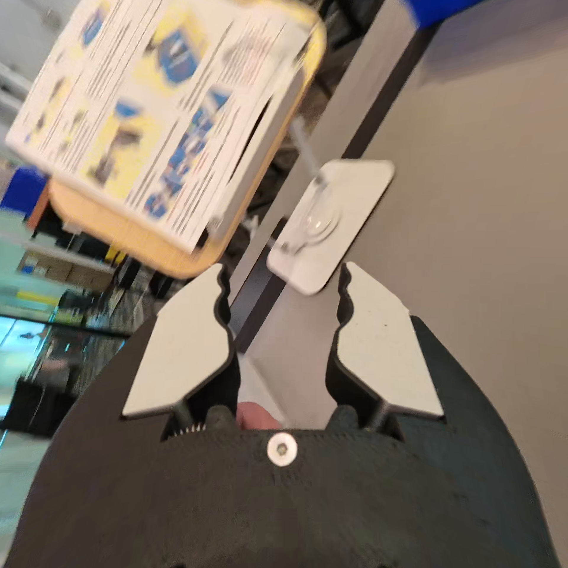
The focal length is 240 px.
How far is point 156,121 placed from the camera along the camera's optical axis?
28.0cm

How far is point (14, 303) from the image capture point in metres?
4.46

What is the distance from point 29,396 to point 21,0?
431.9 centimetres

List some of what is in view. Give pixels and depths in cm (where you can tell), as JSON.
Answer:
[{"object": "wooden board", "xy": [133, 241], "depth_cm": 28.2}, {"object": "clear suction cup", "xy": [332, 221]}]

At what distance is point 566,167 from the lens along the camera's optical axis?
20.8 cm

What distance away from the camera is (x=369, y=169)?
0.36 metres

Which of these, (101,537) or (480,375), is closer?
(101,537)

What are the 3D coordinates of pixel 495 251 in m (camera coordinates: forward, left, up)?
(0.223, -0.197, 0.030)

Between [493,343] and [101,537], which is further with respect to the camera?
[493,343]

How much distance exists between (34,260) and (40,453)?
3358 mm

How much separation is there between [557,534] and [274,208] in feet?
1.74

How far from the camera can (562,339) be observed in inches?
6.96

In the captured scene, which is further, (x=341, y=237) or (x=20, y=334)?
(x=20, y=334)

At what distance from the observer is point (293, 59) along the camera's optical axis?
9.80 inches

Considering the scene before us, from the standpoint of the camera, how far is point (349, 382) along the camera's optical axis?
67 mm

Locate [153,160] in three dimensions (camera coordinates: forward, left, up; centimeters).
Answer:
(28.0, 15.4, 14.5)

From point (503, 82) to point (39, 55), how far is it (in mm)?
4648

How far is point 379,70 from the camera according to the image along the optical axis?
0.44 meters
